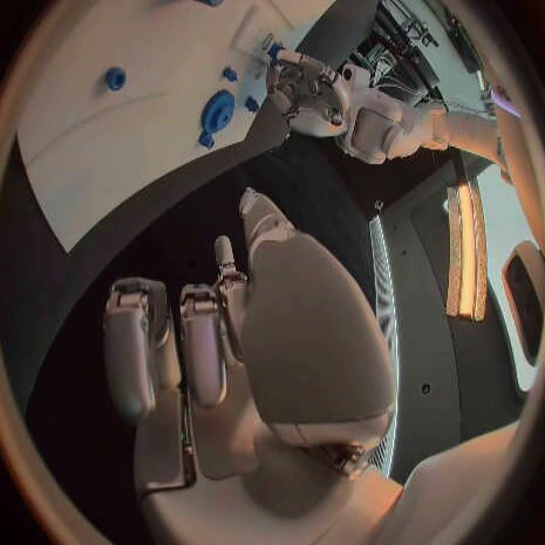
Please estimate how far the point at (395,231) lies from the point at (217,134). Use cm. 248 cm.
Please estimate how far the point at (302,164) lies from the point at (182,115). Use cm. 178 cm.
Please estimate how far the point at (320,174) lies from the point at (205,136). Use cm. 197 cm.
